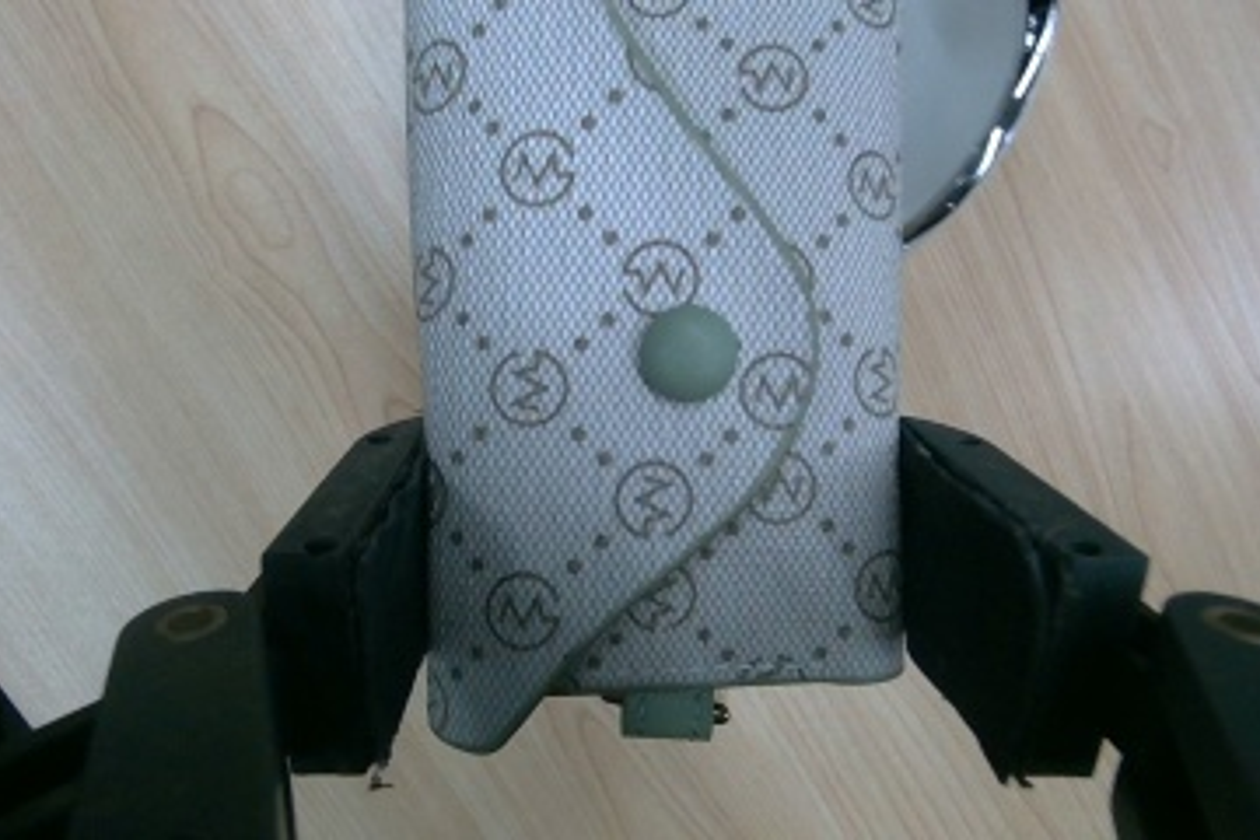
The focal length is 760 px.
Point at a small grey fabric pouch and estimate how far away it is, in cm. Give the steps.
Pixel: (656, 351)
Opposite edges: (424, 377), (892, 362)
Size in the image = √((892 - 424)² + (377 - 362)²) = 468 px
True size ≈ 5.4 cm
Depth = focal length · true size / size in the image = 760 · 5.4 / 468 = 8.8 cm
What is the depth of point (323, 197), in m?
0.219
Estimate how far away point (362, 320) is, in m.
0.223
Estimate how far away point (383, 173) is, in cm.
22.2
